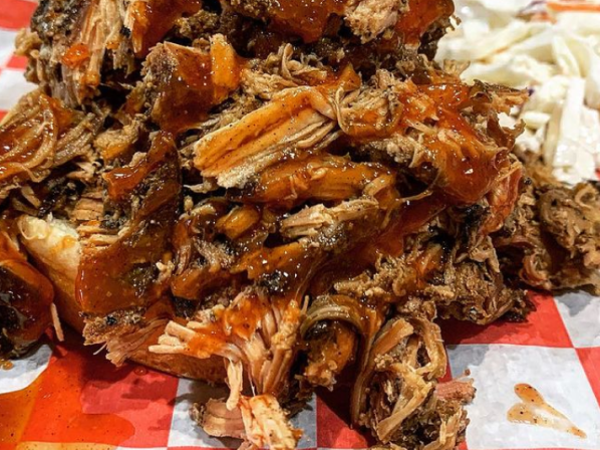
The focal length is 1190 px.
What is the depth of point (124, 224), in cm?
31.2
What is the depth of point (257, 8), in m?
0.327
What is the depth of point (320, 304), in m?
0.306
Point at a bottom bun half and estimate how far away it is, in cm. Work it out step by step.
Pixel: (62, 276)
Edge pixels: (18, 226), (223, 381)
Size in the image = √((223 - 18)² + (381 - 226)²) = 257 px
True size ≈ 7.0 cm
Depth = focal length × true size / size in the image = 1190 × 7.0 / 257 = 32.4 cm
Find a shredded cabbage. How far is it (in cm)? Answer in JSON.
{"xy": [591, 68], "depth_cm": 44.1}
